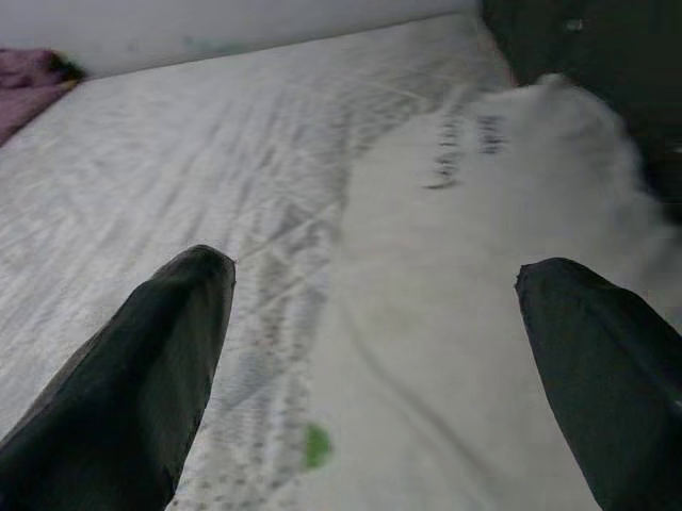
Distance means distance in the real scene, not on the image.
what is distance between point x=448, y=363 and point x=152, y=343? I'd say 9.7 in.
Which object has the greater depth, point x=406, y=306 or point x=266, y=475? It would be point x=266, y=475.
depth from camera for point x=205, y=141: It's 36.5 in away.
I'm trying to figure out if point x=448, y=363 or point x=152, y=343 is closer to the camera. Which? Should be point x=152, y=343.
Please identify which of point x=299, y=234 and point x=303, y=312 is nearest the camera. Should be point x=303, y=312.
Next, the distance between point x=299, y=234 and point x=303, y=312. 5.8 in or so.
